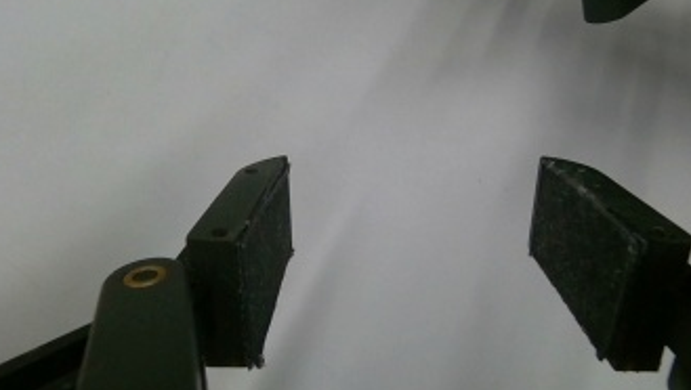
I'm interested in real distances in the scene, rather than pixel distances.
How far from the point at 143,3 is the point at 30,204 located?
0.108m

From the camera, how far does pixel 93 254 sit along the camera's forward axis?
0.165 metres

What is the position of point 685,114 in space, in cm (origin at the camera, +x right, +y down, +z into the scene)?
(20.2, -4.8, 25.8)

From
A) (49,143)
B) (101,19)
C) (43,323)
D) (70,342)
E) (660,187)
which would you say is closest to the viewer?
(70,342)

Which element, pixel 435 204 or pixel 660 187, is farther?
pixel 660 187

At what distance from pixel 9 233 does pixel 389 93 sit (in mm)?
164

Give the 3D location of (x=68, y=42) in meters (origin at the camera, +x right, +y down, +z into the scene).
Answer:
(-0.120, -0.066, 0.201)

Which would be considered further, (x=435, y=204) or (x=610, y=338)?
(x=435, y=204)

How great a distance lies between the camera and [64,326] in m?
0.154

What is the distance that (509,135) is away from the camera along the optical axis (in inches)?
8.91

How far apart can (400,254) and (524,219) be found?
0.210ft

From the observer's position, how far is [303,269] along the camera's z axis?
177 mm

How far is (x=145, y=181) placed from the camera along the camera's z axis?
180mm

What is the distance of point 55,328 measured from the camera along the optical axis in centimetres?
15.3

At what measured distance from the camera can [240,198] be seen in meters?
0.087

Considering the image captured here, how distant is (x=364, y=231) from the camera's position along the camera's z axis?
7.45 inches

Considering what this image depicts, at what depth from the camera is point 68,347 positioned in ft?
0.222

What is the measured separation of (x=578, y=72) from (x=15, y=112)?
0.906ft

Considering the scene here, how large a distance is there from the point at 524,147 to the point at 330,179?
101mm

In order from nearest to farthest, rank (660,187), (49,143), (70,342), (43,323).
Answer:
1. (70,342)
2. (43,323)
3. (49,143)
4. (660,187)

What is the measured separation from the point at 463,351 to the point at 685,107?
212mm

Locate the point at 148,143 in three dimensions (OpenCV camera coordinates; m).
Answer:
(-0.079, -0.021, 0.187)

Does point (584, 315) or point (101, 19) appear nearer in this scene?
point (584, 315)
